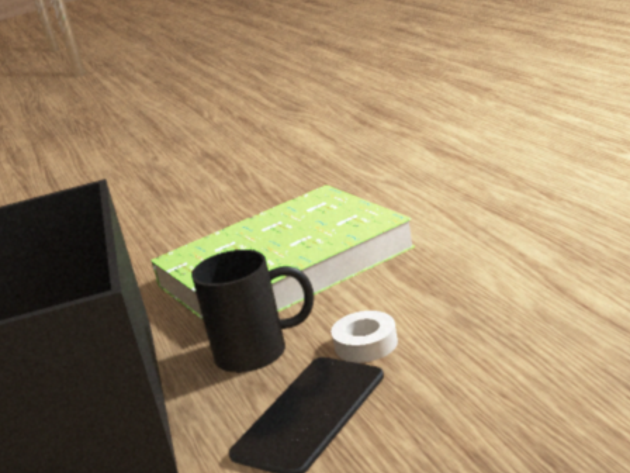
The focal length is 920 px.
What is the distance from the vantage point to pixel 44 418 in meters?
0.68

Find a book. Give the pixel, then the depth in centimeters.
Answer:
[297, 238], 101.4 centimeters

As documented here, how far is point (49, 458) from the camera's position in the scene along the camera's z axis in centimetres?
69.4

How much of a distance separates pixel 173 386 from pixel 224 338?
6.8 cm

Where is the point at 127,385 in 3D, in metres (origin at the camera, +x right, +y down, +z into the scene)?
(-0.142, 0.112, 0.687)

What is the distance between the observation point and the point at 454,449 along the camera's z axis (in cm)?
70.0

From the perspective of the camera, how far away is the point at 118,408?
693 millimetres

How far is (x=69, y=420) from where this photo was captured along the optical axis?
0.69 m

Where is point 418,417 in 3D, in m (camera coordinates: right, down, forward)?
(0.084, 0.146, 0.744)

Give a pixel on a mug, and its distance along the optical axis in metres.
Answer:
(245,308), 0.824 metres

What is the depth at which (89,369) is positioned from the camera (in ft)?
2.21

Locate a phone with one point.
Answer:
(305, 417)

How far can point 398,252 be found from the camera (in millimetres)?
1013

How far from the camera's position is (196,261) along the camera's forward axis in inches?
39.71
